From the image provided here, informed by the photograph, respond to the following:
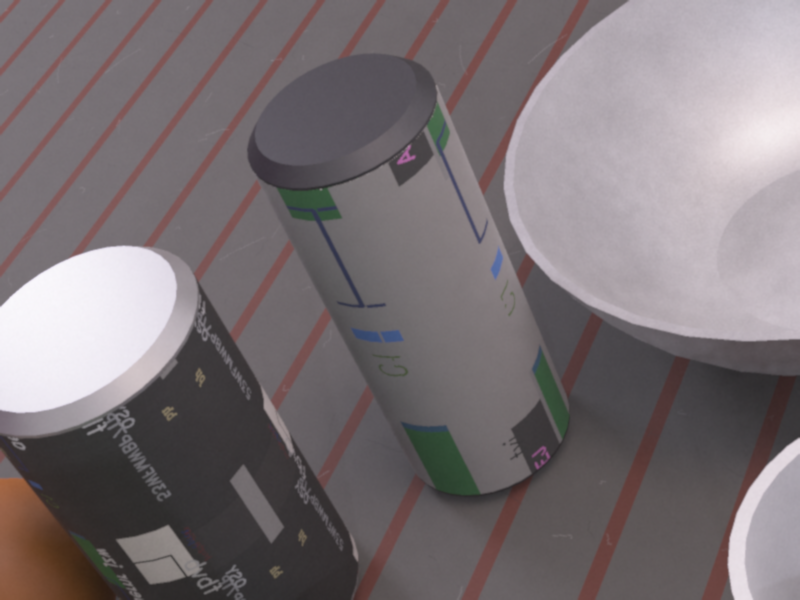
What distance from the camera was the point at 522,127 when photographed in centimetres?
49.7

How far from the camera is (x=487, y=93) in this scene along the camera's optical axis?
0.623 metres

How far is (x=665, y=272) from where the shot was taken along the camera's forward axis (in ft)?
1.642

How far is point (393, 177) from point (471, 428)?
9.2 cm

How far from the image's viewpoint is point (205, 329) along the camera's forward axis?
15.49 inches

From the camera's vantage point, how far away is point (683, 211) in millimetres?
520

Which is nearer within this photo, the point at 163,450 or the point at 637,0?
the point at 163,450

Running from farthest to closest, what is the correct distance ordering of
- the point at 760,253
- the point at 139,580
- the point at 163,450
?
1. the point at 760,253
2. the point at 139,580
3. the point at 163,450

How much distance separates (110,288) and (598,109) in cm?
19.4

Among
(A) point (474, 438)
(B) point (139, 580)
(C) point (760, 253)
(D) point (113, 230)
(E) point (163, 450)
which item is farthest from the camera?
(D) point (113, 230)

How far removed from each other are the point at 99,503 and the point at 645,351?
7.31 inches

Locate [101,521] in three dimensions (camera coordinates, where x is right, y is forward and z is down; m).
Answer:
(-0.076, 0.399, 0.057)

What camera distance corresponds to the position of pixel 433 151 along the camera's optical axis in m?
0.397

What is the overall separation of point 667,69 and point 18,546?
0.867 feet

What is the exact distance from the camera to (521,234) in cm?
46.0

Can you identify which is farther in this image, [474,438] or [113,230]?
[113,230]

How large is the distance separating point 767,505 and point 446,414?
0.508 ft

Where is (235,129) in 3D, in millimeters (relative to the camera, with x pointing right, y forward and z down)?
(-71, 670, -73)

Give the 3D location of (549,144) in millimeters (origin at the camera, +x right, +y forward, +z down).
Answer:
(49, 506, -50)

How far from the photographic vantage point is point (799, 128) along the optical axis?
1.734 ft

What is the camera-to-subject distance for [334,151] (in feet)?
1.279

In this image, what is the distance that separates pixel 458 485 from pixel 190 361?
113 mm

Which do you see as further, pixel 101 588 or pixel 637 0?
pixel 637 0
